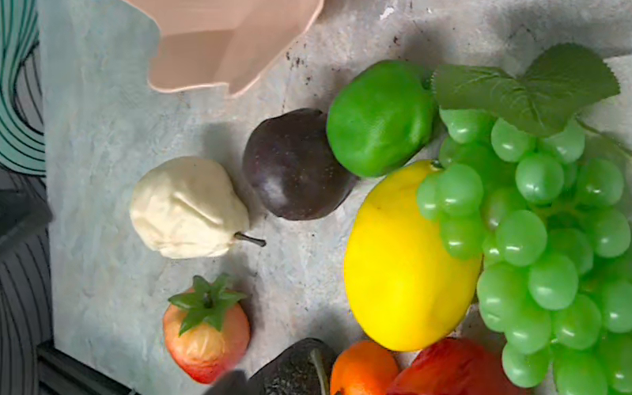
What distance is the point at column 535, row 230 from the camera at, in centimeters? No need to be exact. The point at column 535, row 230 sits about 18 centimeters away.
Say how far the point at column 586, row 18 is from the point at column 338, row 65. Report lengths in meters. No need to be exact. Straight line: 0.17 meters.
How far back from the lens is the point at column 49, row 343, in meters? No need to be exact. About 0.83 meters from the camera.
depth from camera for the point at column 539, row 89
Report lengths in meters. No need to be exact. I'd estimate 0.20 meters.
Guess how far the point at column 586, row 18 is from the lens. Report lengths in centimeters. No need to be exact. I'd estimate 20 centimeters.
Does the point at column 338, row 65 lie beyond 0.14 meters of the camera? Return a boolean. true
